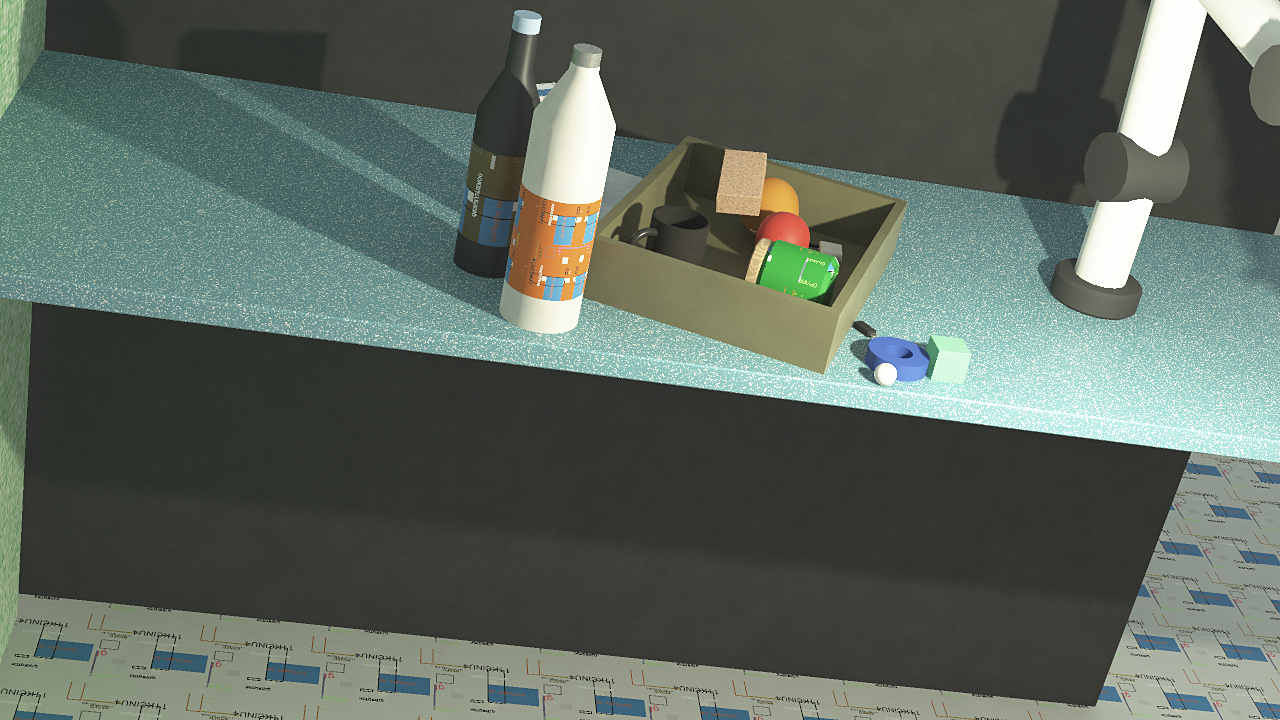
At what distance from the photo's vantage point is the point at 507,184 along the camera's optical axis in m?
2.086

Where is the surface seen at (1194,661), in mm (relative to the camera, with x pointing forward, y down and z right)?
(3460, 555, 1022)

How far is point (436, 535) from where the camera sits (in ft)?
9.816

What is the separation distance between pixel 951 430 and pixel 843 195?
696 millimetres

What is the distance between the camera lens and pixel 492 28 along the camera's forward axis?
2606 millimetres

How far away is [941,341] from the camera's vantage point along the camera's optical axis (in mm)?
2127

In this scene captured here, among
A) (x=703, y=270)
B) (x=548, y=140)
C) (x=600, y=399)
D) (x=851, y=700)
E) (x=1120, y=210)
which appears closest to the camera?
(x=548, y=140)

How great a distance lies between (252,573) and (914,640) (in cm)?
110.3

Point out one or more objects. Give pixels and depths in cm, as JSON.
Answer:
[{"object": "plug", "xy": [865, 329], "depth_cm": 219.1}, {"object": "jar", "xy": [793, 270], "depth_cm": 213.2}]

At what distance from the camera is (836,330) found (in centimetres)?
206.9

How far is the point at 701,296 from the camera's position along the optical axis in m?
2.093

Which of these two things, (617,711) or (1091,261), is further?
(617,711)

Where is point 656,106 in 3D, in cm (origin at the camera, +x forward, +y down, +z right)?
(268.0, -36.2, 2.4)

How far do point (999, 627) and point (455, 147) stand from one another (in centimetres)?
132.3

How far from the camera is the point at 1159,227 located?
2.713 metres

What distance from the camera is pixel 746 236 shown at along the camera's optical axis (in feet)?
7.815

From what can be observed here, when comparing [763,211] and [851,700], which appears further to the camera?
[851,700]

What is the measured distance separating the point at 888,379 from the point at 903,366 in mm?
34
